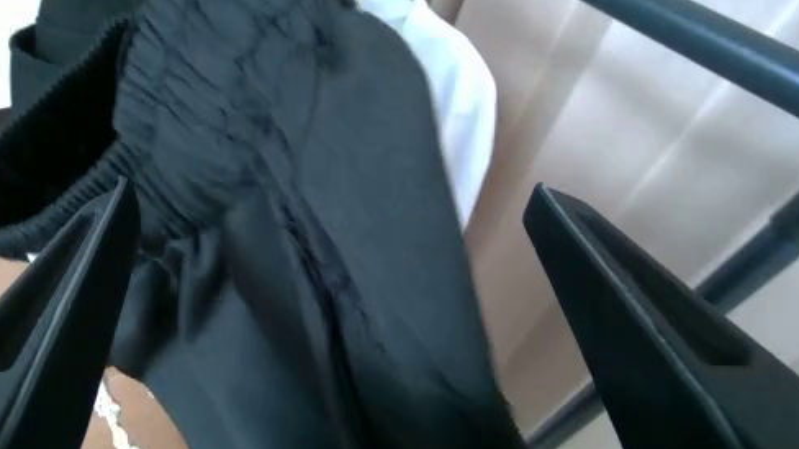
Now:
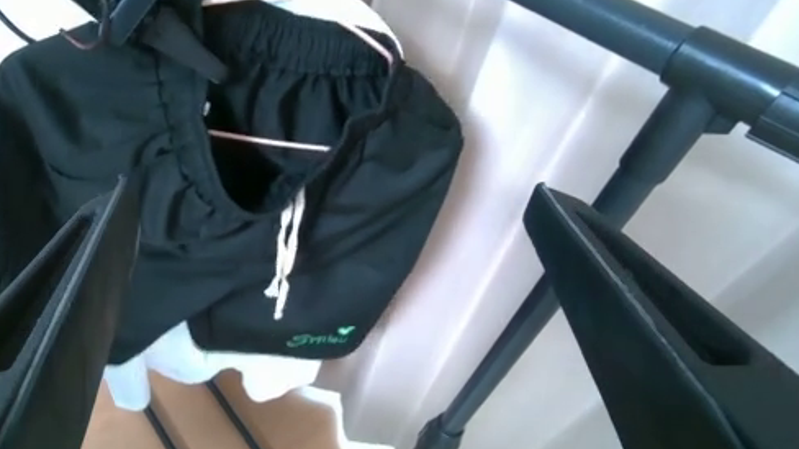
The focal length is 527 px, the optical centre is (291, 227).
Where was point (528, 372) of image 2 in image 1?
hidden
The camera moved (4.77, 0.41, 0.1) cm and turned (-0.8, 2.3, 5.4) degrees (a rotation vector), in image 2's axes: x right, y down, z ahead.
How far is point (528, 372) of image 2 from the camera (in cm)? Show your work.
Same point in image 1: hidden, so can't triangulate
Estimated depth ≈ 77.4 cm
